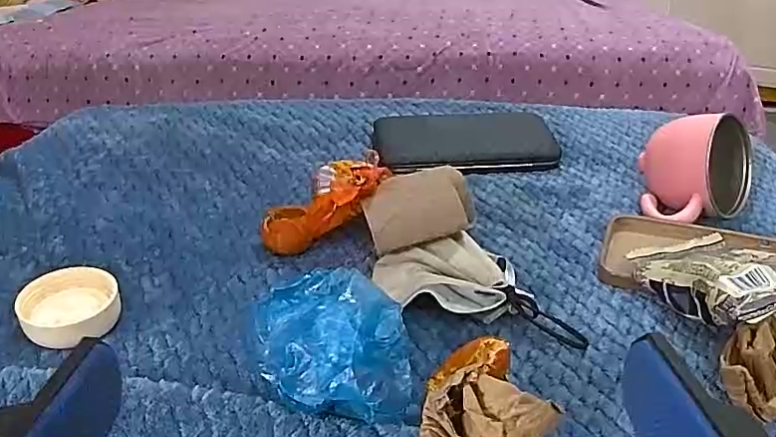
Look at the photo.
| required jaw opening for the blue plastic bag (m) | 0.07 |
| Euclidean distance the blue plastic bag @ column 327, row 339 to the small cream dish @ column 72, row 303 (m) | 0.17 |
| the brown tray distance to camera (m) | 0.39 |
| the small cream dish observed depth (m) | 0.31 |
